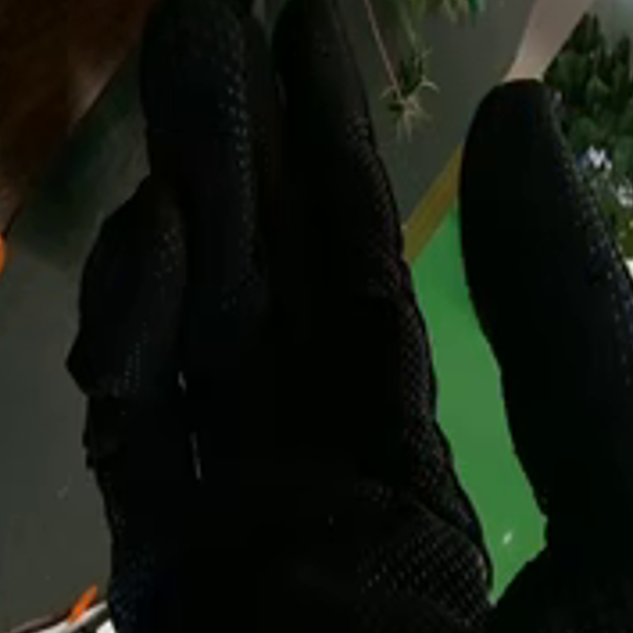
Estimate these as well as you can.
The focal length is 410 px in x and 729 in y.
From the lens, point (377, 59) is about 0.191 metres away.
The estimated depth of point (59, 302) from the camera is 0.121 metres.
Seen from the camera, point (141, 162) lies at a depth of 0.120 metres.
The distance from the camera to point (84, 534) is 0.210 metres.
